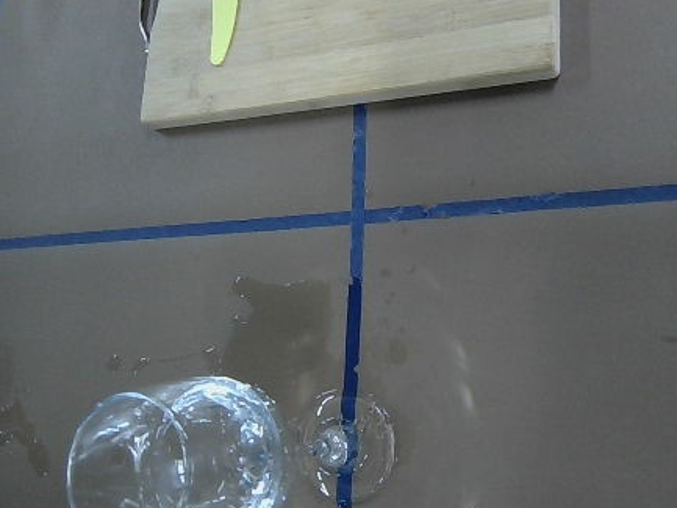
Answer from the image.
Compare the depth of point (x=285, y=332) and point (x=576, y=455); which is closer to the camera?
Point (x=576, y=455).

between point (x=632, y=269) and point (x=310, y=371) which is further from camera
Point (x=310, y=371).

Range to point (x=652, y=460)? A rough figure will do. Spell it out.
Thirty-nine centimetres.

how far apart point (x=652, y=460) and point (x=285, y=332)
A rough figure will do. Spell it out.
Twenty-five centimetres.

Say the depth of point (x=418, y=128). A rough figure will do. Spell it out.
Forty-nine centimetres.

